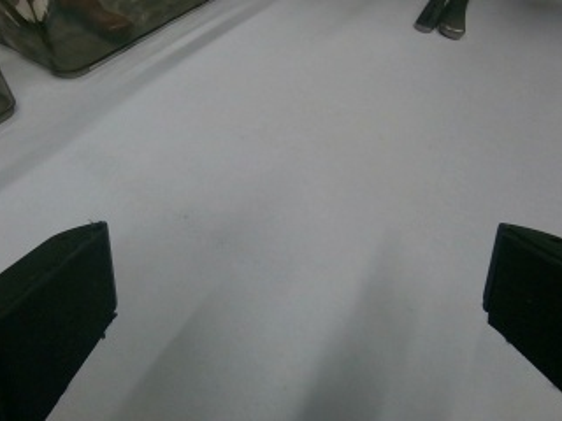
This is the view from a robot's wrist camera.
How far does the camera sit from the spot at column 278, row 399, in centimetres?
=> It's 11.1 cm away.
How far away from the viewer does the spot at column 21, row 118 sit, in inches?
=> It's 6.4 in away.
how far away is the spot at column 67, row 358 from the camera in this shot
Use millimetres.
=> The spot at column 67, row 358 sits about 66 mm away.
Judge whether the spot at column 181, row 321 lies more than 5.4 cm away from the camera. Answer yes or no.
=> Yes
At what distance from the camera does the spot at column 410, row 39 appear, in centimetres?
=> I'd say 25.7 cm.
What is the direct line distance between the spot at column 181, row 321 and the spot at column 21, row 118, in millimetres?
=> Looks like 122 mm.
